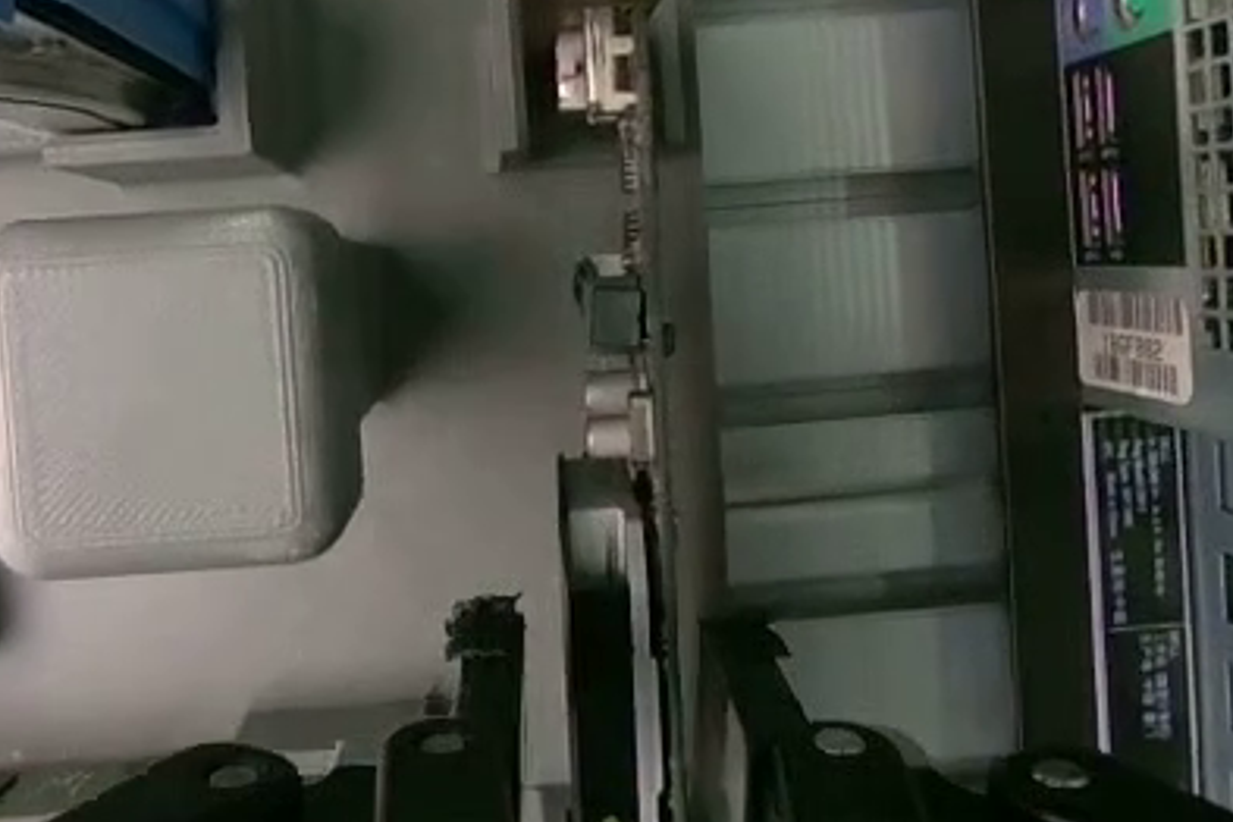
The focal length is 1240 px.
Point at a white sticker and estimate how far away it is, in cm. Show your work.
Position in the image: (1131, 334)
Opposite edges: (1135, 293), (1135, 393)
Size in pixels = 393 - 293 = 100 px
Physical size ≈ 1.7 cm
Distance = focal length * physical size / size in pixels = 1240 * 1.7 / 100 = 21.1 cm
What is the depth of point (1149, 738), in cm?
23.1
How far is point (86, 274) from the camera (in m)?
0.095
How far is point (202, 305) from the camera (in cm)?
9.5
